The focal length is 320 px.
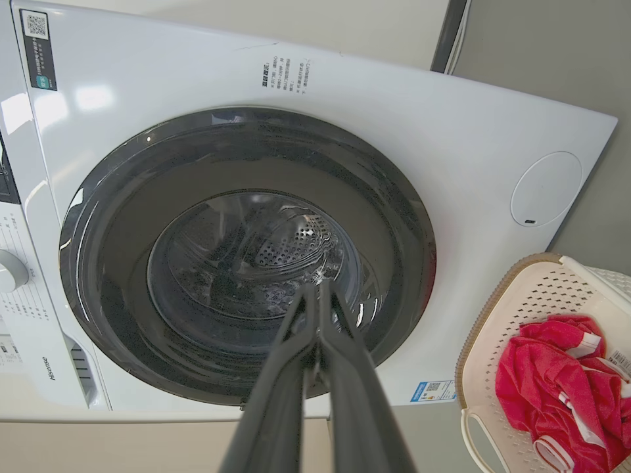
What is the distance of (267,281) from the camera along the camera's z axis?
50.0 cm

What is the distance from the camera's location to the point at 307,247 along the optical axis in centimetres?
47.1

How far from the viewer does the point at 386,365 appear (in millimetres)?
594

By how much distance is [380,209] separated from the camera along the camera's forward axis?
37.8cm

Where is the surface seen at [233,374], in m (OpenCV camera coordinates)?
(-0.136, 0.230, 0.534)

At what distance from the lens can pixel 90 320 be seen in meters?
0.419

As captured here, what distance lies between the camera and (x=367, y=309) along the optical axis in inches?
18.95

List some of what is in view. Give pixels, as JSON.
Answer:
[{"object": "basket", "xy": [551, 296]}]

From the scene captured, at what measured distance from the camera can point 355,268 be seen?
45.9 centimetres

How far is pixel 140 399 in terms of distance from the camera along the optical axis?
1.913 ft

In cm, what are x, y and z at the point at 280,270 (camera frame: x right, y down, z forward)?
(-5.2, 5.3, 49.2)
